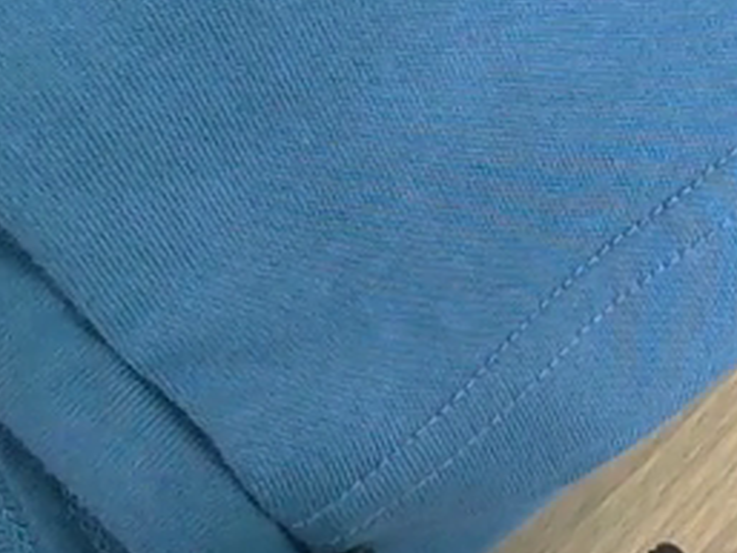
Taking depth into account, pixel column 566, row 517 and pixel column 296, row 147 are 7.7 cm apart.
Taking depth into account, pixel column 400, row 61 and pixel column 620, row 402 are 5.2 cm apart.
Taking depth into account, pixel column 35, row 98 and pixel column 167, row 494 are 4.6 cm apart.
